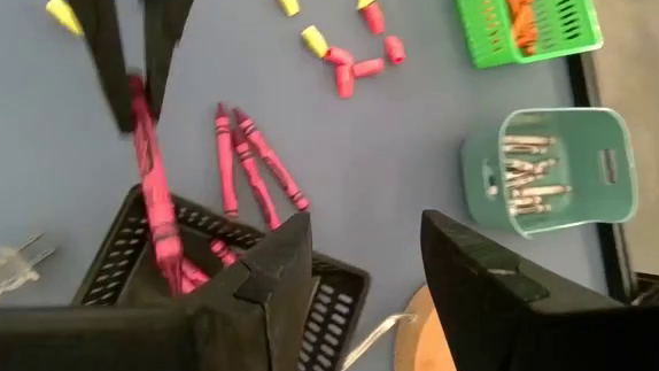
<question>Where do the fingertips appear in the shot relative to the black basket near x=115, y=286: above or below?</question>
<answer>above</answer>
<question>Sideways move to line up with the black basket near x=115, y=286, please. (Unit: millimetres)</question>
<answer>139 millimetres to the left</answer>
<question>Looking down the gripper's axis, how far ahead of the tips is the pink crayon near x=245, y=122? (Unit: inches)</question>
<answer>6.7 inches</answer>
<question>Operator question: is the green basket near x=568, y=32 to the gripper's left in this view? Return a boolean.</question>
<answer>false</answer>
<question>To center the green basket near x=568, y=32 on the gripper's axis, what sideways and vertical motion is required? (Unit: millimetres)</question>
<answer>224 millimetres to the right; 55 millimetres up</answer>
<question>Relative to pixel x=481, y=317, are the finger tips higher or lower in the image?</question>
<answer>higher</answer>
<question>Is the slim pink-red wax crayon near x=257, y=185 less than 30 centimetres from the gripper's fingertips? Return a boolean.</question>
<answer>true</answer>
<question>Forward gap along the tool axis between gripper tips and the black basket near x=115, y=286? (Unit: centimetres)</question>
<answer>8.7 centimetres</answer>
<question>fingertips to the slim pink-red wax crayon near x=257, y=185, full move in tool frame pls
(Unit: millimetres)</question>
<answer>63 millimetres to the left; 49 millimetres down; 154 millimetres forward</answer>
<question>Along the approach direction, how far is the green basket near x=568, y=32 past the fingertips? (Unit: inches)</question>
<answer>11.6 inches</answer>
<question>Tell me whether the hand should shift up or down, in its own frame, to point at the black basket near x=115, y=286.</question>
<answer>down</answer>
